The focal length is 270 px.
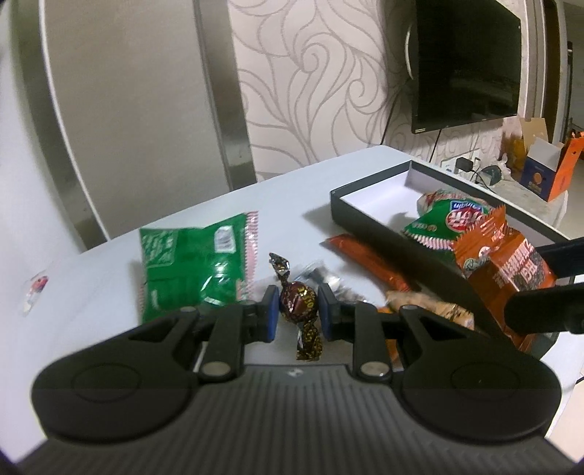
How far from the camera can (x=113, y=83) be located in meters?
0.328

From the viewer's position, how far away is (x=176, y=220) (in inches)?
15.74

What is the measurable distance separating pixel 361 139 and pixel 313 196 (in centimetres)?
36.9

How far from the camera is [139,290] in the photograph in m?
0.281

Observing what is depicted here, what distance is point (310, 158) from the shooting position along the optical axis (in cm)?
64.7

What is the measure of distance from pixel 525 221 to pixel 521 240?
24.5 cm

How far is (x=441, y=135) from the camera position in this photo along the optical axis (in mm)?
833

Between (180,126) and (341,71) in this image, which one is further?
(341,71)

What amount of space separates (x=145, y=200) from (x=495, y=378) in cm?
53.8

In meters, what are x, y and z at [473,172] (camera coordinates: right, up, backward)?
(0.811, 0.249, -1.033)

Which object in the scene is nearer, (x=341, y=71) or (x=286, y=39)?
(x=286, y=39)

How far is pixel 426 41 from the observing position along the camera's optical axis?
0.518m

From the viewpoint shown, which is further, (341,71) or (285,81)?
(341,71)

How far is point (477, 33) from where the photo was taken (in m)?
0.582

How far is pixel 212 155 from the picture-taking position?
480mm

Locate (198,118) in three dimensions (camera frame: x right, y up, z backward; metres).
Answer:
(-0.172, 0.194, -0.434)

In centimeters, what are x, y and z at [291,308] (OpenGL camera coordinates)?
(-0.2, -4.2, -13.7)

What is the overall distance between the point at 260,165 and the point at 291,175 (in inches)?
5.59

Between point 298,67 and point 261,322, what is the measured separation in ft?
1.846

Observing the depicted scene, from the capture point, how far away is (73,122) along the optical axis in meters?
0.320

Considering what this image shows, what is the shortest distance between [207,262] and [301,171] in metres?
0.315

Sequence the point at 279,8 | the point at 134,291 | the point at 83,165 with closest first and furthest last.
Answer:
the point at 134,291
the point at 83,165
the point at 279,8

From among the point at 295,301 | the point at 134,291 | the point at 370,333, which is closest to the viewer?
the point at 370,333
